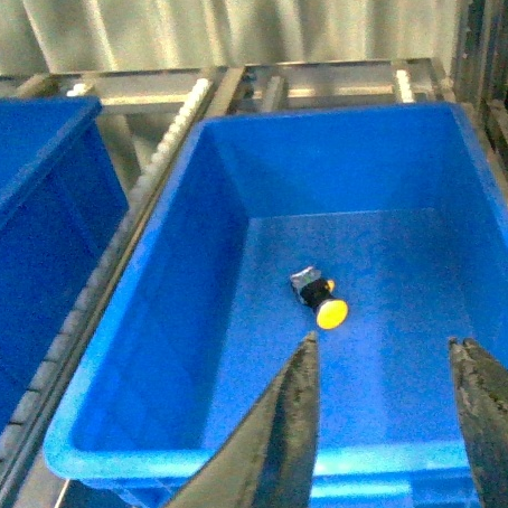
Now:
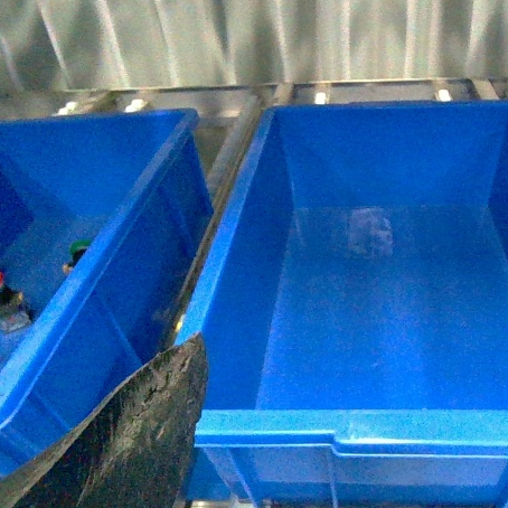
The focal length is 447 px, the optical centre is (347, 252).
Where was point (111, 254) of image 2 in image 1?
out of view
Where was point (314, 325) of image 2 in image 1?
hidden
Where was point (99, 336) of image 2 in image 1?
out of view
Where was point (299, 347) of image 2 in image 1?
hidden
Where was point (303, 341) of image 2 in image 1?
hidden
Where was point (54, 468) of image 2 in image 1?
on the gripper
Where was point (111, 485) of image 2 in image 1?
on the gripper
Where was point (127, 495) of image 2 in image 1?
on the gripper
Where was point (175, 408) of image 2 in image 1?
on the gripper
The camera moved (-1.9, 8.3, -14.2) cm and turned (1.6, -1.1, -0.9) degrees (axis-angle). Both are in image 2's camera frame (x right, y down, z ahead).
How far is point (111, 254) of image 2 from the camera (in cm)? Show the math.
Same point in image 1: out of view, so can't triangulate
Estimated depth ≈ 40.2 cm
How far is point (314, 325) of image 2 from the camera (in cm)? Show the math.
Same point in image 1: hidden, so can't triangulate
Estimated depth ≈ 55.0 cm
